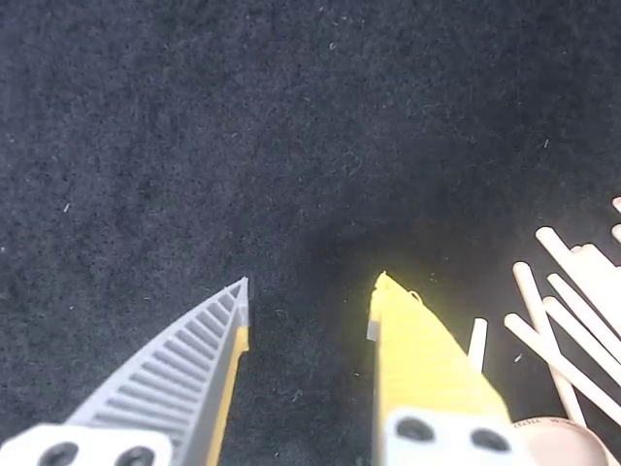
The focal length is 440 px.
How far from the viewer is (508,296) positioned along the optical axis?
16.1 cm

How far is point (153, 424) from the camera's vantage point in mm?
80

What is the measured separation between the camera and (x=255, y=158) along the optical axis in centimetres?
14.4

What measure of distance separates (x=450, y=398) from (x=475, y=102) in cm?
9.9

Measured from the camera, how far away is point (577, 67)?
143mm

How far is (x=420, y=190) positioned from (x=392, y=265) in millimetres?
28

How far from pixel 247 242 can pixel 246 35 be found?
66 millimetres

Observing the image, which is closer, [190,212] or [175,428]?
[175,428]

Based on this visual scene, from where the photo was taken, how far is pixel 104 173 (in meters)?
0.144

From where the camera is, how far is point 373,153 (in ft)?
0.479

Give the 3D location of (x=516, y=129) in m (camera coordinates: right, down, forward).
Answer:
(0.072, -0.032, 0.147)

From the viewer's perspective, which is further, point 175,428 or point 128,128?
point 128,128

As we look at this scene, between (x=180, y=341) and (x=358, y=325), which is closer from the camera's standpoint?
(x=180, y=341)

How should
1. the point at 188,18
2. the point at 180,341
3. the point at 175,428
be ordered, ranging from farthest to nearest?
the point at 188,18 → the point at 180,341 → the point at 175,428

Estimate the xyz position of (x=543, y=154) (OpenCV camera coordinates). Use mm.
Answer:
(83, -24, 150)

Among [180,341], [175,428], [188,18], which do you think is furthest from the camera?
[188,18]

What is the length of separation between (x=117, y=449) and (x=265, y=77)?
4.28 inches

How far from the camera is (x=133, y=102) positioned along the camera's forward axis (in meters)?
0.139

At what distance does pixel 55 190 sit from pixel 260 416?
108 mm

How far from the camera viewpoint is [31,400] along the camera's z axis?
161 millimetres

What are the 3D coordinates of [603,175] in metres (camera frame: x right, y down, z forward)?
(0.105, -0.018, 0.152)

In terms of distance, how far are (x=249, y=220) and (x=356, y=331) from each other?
5.6 cm

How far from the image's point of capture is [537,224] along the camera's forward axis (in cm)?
15.5
